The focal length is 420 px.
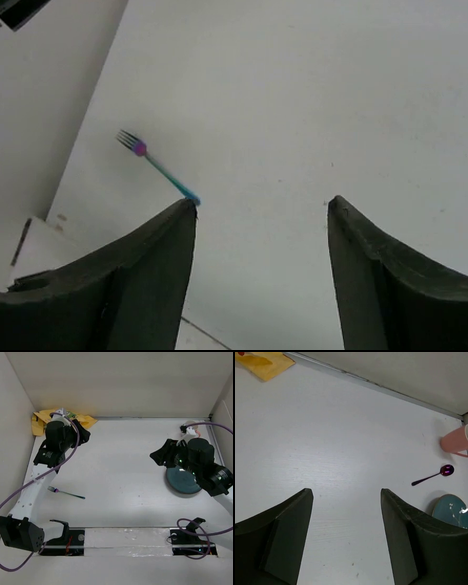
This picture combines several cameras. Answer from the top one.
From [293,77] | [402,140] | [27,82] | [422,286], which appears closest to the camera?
[422,286]

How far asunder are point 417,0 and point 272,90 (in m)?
0.209

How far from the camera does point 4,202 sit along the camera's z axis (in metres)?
0.786

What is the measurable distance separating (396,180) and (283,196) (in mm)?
140

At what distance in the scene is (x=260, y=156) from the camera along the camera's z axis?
0.546 m

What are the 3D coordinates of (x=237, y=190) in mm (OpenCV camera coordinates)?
(5, 20, 560)

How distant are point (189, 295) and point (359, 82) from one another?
0.355 meters

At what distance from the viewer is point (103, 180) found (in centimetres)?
73.7

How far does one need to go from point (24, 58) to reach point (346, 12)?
21.40 inches

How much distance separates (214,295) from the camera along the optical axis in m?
0.549

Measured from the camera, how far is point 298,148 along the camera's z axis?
1.681 ft

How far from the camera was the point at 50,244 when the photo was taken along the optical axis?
784mm

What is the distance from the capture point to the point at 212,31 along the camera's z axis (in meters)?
0.647

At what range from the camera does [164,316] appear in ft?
0.372

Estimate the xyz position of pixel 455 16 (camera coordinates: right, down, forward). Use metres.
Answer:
(0.242, -0.174, 0.422)

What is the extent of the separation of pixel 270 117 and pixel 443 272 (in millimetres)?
478

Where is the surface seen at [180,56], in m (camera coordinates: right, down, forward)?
(-0.087, -0.195, 0.680)

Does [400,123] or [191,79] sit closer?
[400,123]

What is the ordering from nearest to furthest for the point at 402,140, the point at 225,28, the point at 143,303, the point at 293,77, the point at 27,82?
1. the point at 143,303
2. the point at 402,140
3. the point at 293,77
4. the point at 225,28
5. the point at 27,82

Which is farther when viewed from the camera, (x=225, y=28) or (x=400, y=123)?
(x=225, y=28)

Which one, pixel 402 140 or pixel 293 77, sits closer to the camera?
pixel 402 140

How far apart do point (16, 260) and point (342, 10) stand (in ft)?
2.423

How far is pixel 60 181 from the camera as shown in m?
0.838
